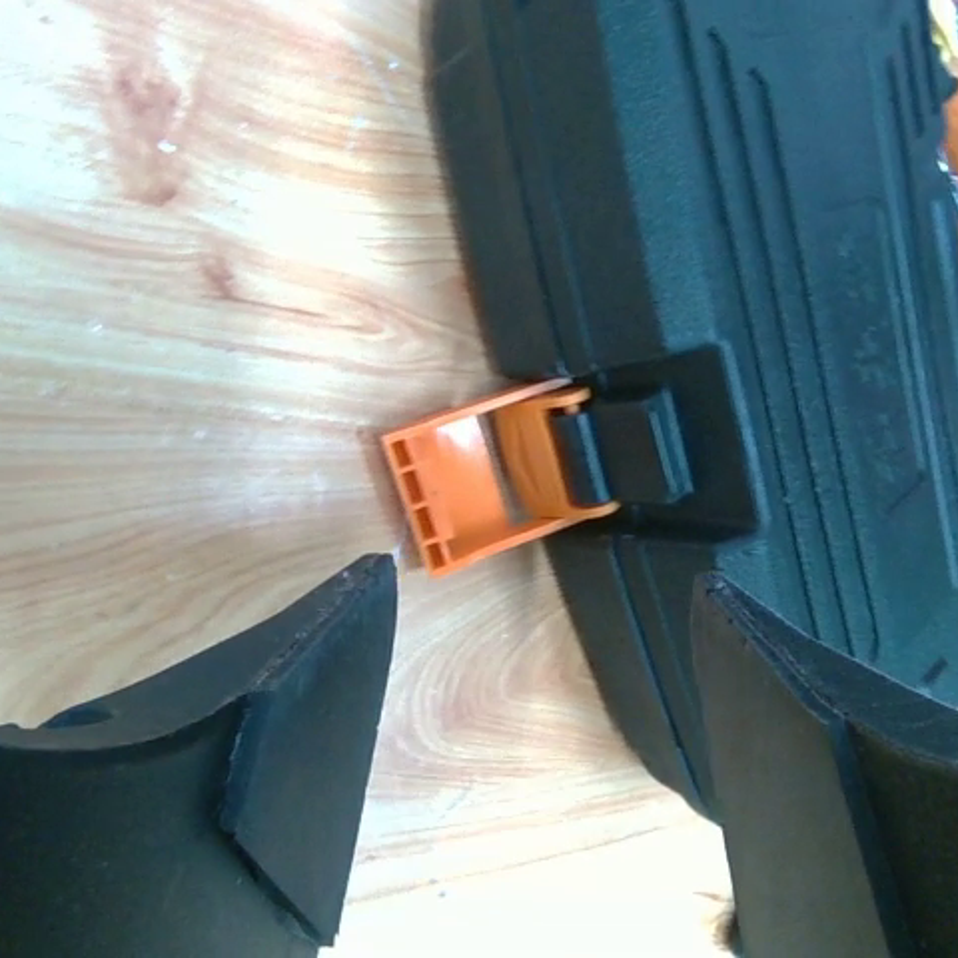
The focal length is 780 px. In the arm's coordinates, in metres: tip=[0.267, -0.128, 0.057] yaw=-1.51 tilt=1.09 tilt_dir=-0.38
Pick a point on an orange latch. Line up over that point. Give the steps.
Orange latch: pixel (478, 499)
Spot straight below the gripper: (428, 570)
Gap right in the image ≈ 0.014 m
Gap up in the image ≈ 0.016 m
Image right, in the arm's axes = (cos(yaw), sin(yaw)) = (cos(-1.51), sin(-1.51)) = (0.061, -0.998)
Image up, in the arm's axes = (-sin(yaw), cos(yaw)) = (0.998, 0.061)
Move = gap right · image right + gap up · image up = 0.014 · (0.061, -0.998) + 0.016 · (0.998, 0.061) = (0.017, -0.013) m
Target = tip + move = (0.267, -0.128) + (0.017, -0.013) = (0.284, -0.141) m
Length of the move = √(0.017² + (-0.013)²) = 0.021 m
Lined up already (within 0.02 m)? 0.021 ≥ 0.02, so no
